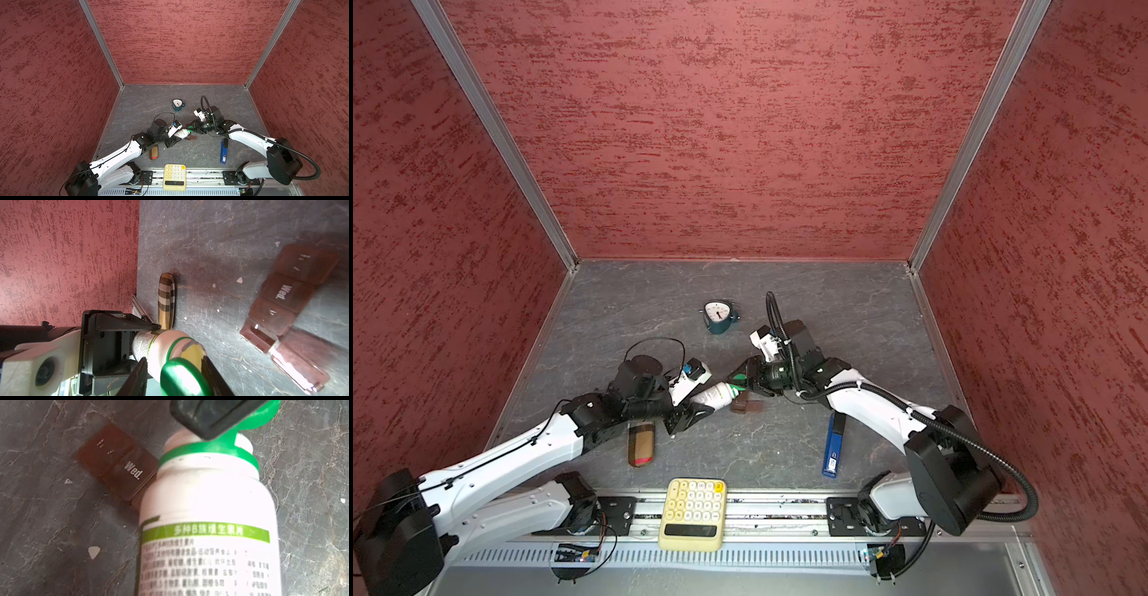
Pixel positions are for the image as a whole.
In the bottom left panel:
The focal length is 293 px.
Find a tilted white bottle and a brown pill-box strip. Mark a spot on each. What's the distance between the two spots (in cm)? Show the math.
Tilted white bottle: at (206, 578), depth ≈ 7.8 cm
Brown pill-box strip: at (116, 462), depth ≈ 22.7 cm
Difference across the image ≈ 7.9 cm
Depth difference = 22.7 - 7.8 = 14.9 cm
Total distance = sqrt(difference across the image^2 + depth difference^2) = sqrt(7.9^2 + 14.9^2) = 16.9 cm
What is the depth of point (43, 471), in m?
0.240
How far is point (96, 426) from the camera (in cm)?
26.3
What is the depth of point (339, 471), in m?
0.278
